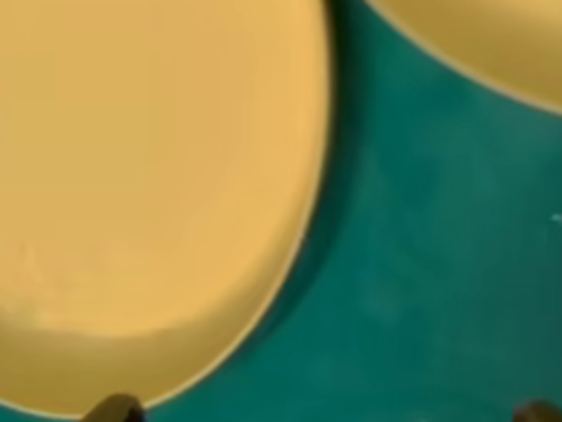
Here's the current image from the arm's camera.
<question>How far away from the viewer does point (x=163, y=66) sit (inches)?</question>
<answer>Approximately 10 inches</answer>
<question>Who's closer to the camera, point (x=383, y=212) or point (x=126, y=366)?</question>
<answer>Point (x=383, y=212)</answer>
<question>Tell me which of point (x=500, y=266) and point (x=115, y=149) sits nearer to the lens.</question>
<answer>Point (x=500, y=266)</answer>
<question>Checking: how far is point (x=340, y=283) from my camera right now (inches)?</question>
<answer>Approximately 9 inches</answer>
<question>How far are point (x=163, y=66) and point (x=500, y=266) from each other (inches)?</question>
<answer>Approximately 4 inches</answer>
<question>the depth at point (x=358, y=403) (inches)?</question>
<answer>Approximately 9 inches</answer>
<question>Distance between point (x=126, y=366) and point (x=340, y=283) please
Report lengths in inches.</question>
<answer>Approximately 3 inches</answer>
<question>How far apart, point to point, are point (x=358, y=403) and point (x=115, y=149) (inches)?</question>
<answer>Approximately 4 inches</answer>
